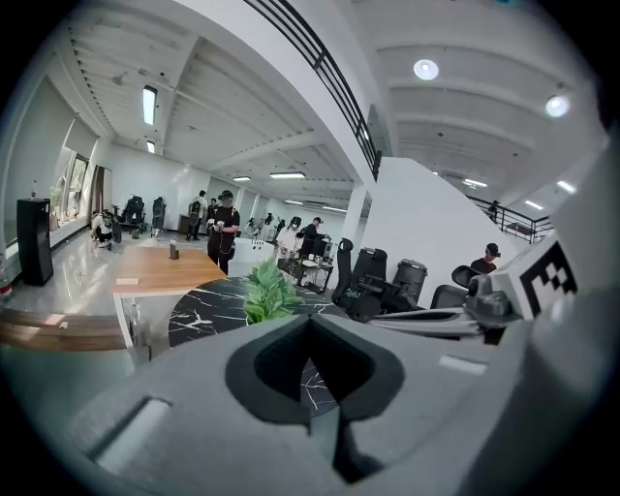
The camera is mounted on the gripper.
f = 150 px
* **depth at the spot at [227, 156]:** 3519 mm.
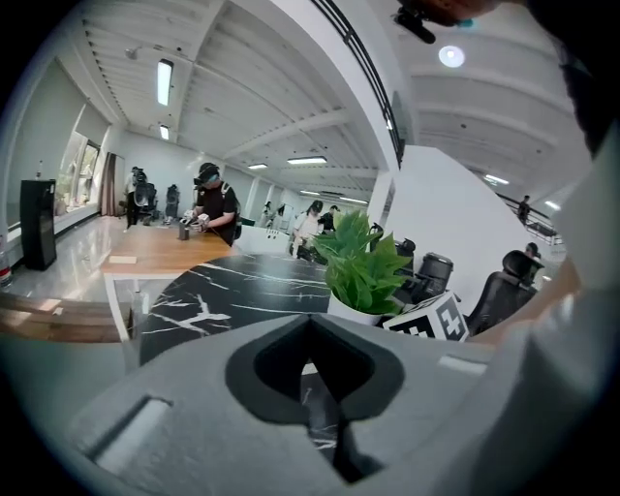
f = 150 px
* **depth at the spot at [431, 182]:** 2849 mm.
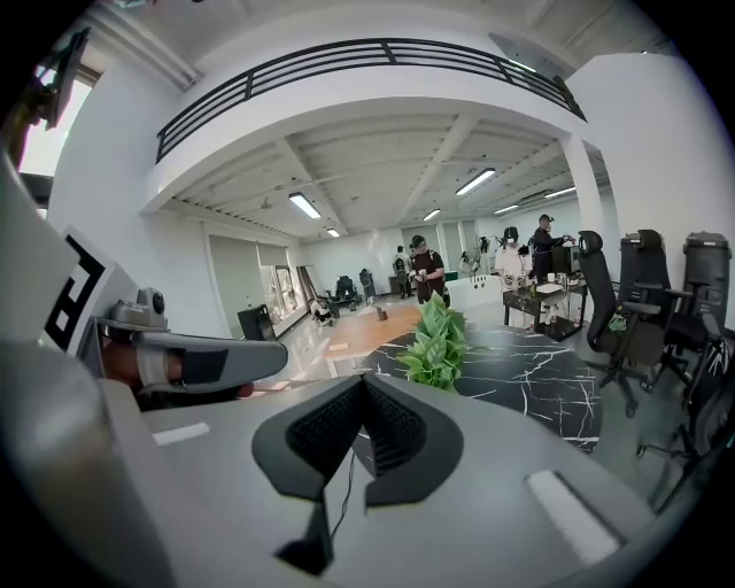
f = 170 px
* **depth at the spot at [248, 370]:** 112 mm.
